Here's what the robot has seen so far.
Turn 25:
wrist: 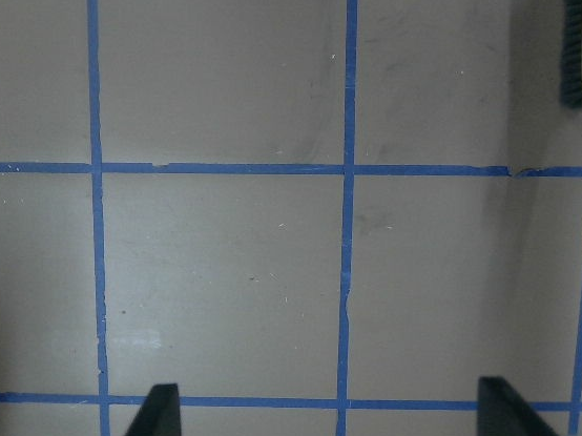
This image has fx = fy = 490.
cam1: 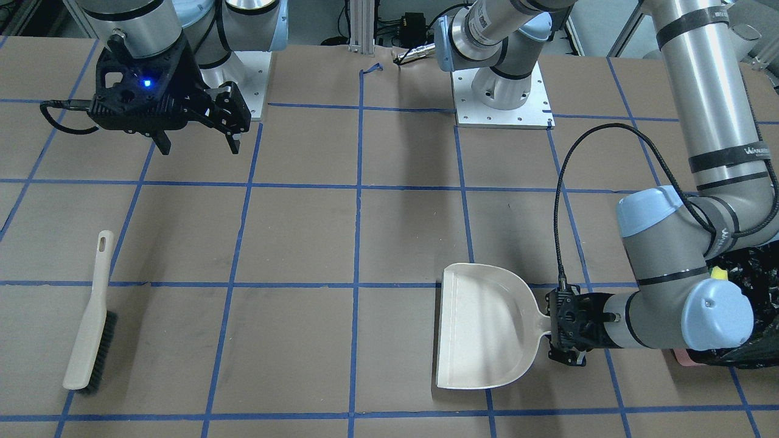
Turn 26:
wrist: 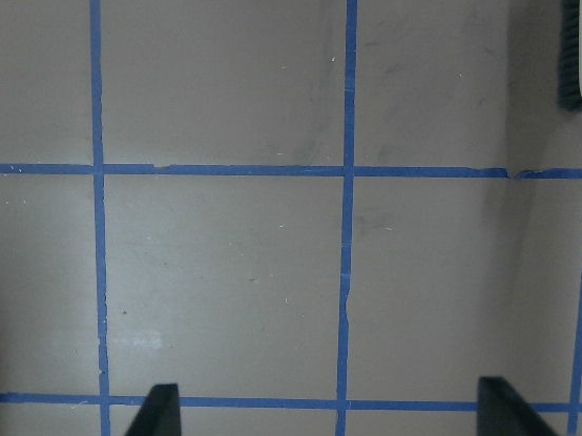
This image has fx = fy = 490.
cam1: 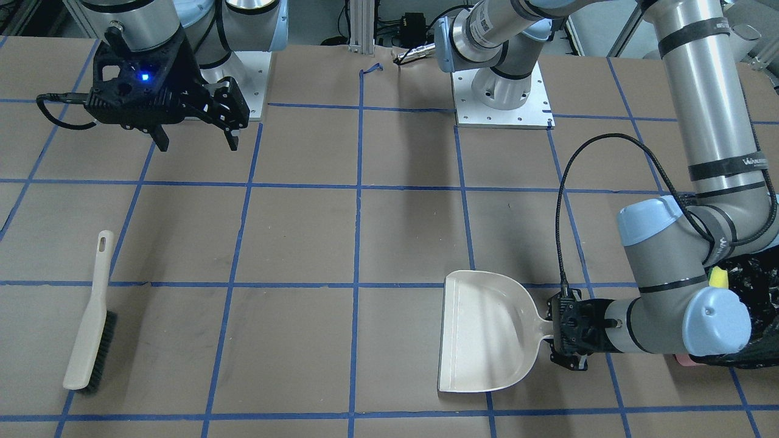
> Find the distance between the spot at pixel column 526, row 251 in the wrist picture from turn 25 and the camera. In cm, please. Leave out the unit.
47.8
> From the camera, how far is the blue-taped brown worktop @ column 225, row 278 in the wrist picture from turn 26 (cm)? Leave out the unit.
48.7
